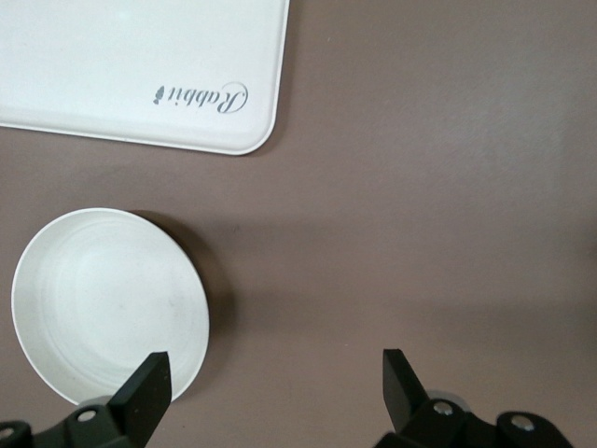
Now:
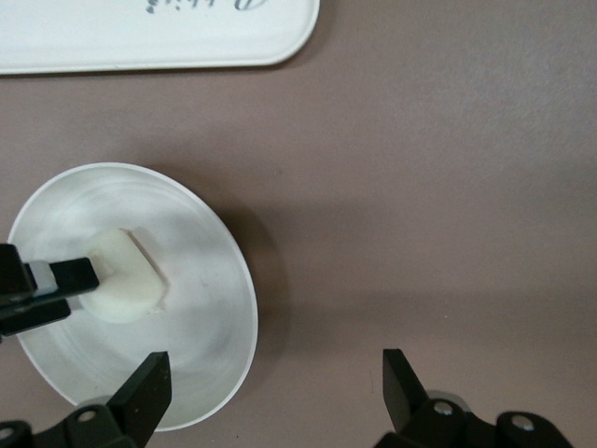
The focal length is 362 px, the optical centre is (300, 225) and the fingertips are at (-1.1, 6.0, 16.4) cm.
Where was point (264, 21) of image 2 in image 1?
[237, 123]
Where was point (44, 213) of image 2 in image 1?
[48, 243]
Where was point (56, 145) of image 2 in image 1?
[67, 188]
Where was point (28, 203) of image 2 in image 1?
[38, 234]
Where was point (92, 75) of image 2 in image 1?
[105, 141]
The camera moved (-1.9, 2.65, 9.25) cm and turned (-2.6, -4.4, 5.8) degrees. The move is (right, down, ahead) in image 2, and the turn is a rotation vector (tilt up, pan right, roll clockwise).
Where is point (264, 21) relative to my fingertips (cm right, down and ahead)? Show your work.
In image 1: (237, 123)
Lens distortion: small
With the camera's turn undone = (237, 123) rotated by (2.6, 4.4, -5.8) degrees = (254, 112)
Disparity in y = 112 − 21 = 91 px
Pixels from centre = 112 − 225 = -113 px
Depth = (focal length × move down − pixels from centre × move ahead) / disparity = (362 × 2.65 − (-113) × 9.25) / 91 = (959.3 − (-1045.25)) / 91 = 2004.55 / 91 = 22.0 cm
Right of the camera = (x − centre x) × depth / focal length = (264 − 300) × 22.0 / 362 = -2.2 cm
Down from the camera = (y − centre y) × depth / focal length = (21 − 225) × 22.0 / 362 = -12.4 cm
From the fingertips = (right, down, depth) − fingertips = (-2.2, -12.4, 22.0) − (-1.1, 6.0, 16.4) = (-1.1, -18.4, 5.6) cm
If I closed now, would that point be between the fingertips? no
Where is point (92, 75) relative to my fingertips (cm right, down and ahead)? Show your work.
In image 1: (105, 141)
Lens distortion: small
With the camera's turn undone = (105, 141) rotated by (2.6, 4.4, -5.8) degrees = (130, 145)
Disparity in y = 145 − 75 = 70 px
Pixels from centre = 145 − 225 = -80 px
Depth = (focal length × move down − pixels from centre × move ahead) / disparity = (362 × 2.65 − (-80) × 9.25) / 70 = (959.3 − (-740)) / 70 = 1699.3 / 70 = 24.3 cm
Right of the camera ≈ -14.1 cm
Down from the camera ≈ -10.2 cm
From the fingertips = (right, down, depth) − fingertips = (-14.1, -10.2, 24.3) − (-1.1, 6.0, 16.4) = (-13.0, -16.2, 7.9) cm
If I closed now, would that point be between the fingertips? no
